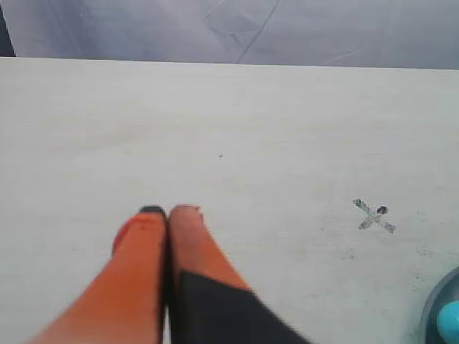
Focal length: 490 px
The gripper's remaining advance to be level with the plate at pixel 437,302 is 6 in.
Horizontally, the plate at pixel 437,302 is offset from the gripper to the right.
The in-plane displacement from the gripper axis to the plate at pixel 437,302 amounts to 7 in to the right and 6 in down.
